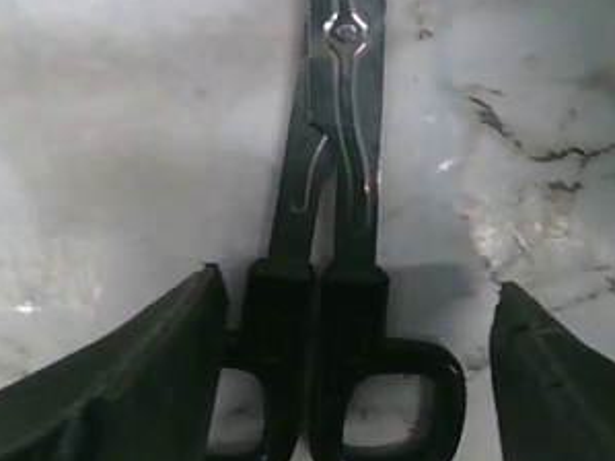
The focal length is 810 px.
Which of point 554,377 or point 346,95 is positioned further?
point 346,95

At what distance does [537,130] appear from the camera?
15.1 cm

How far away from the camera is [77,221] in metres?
0.150

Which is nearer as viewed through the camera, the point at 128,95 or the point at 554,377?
the point at 554,377

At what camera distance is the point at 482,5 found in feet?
0.472

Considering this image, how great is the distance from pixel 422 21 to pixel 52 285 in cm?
8.3

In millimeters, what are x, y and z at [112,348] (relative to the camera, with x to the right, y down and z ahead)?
(-26, 16, 111)

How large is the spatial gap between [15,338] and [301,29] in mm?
78

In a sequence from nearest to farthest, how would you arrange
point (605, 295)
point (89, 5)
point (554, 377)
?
point (554, 377)
point (89, 5)
point (605, 295)

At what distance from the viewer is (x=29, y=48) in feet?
0.463

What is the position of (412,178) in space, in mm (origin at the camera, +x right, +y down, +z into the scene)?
(20, -10, 152)

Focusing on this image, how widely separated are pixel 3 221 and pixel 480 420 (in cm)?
10.1

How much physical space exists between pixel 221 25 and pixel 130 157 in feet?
0.094

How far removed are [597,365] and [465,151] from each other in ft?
0.205

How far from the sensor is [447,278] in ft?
0.521

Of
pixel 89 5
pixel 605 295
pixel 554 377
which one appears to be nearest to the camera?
pixel 554 377

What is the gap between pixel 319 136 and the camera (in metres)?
0.148

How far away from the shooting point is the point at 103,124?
0.146 m

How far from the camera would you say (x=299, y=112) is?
147mm

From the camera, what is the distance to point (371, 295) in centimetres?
15.5

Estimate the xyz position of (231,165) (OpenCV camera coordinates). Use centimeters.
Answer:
(-1.4, -1.2, 14.9)

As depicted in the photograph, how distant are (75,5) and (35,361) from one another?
66 mm
